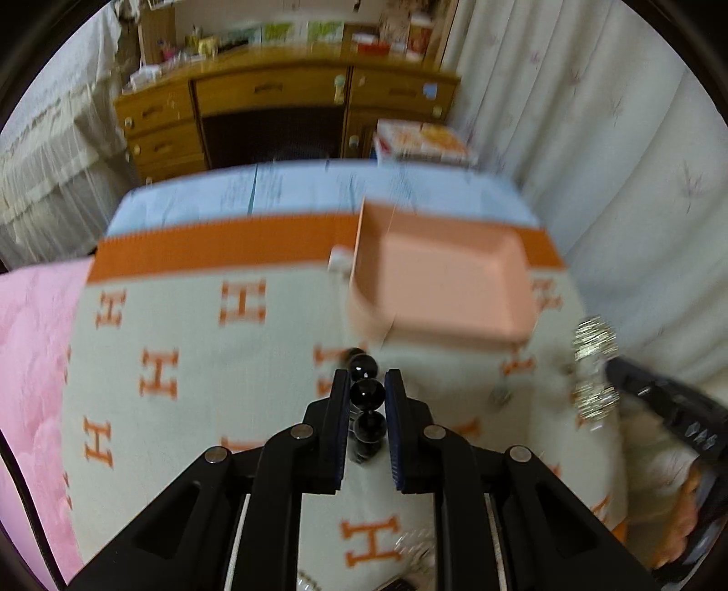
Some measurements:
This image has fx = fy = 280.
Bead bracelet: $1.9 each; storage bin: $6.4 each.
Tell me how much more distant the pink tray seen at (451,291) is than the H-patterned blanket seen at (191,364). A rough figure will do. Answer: 7 centimetres
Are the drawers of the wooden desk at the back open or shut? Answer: They are shut.
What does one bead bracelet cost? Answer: One bead bracelet costs $1.9.
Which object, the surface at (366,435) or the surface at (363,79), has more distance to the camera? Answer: The surface at (363,79)
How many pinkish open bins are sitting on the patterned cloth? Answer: There is one pinkish bin on the cloth.
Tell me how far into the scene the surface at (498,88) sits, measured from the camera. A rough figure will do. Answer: 52 centimetres
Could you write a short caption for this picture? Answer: A black gripper reaches for a string of shiny dark beads on an H-patterned cloth, with a peach-pink bin nearby.
